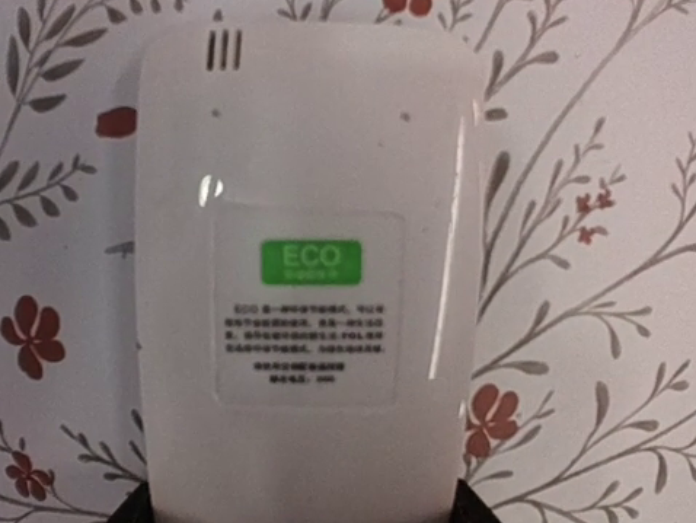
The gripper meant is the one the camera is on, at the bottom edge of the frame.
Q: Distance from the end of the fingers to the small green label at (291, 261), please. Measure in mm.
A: Around 55mm to the small green label at (291, 261).
